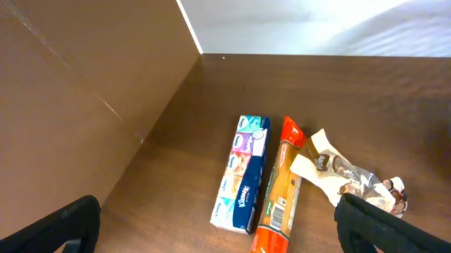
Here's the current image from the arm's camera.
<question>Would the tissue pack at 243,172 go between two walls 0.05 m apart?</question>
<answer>no</answer>
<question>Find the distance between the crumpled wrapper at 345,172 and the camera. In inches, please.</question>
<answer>about 17.2 in</answer>
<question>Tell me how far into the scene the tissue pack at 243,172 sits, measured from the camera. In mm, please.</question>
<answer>about 488 mm</answer>
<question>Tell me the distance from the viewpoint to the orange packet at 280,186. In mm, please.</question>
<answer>about 444 mm</answer>
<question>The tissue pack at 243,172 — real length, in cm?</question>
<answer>about 26.6 cm</answer>
